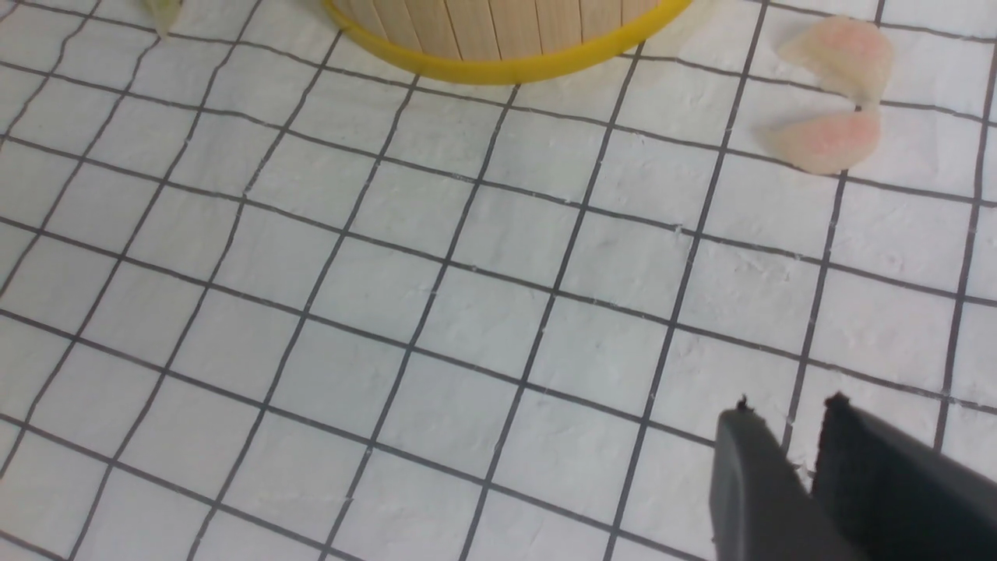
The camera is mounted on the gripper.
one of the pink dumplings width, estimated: 2.6 cm
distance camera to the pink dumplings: 29.2 cm
